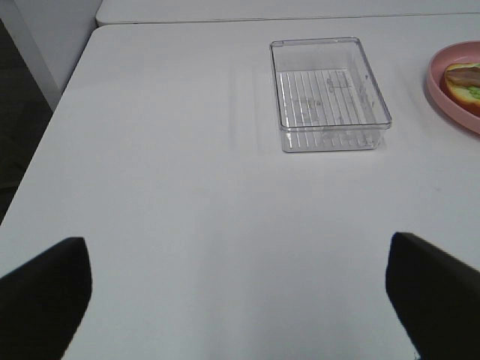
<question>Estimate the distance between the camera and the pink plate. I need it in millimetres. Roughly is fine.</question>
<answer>576 mm</answer>
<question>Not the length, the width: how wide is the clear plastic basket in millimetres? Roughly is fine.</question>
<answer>145 mm</answer>
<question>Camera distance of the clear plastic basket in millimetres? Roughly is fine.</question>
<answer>548 mm</answer>
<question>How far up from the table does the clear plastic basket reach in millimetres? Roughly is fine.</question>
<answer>46 mm</answer>
